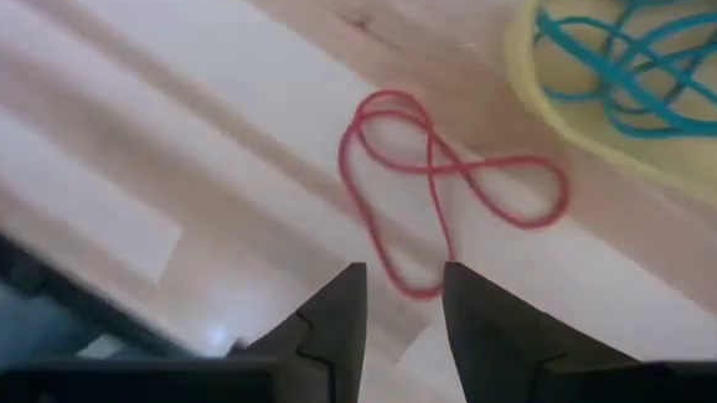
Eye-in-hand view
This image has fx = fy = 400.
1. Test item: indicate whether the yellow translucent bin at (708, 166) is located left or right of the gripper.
Right.
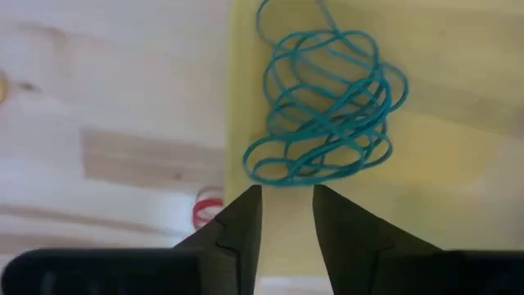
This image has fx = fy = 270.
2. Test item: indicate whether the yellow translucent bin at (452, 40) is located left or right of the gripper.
Right.
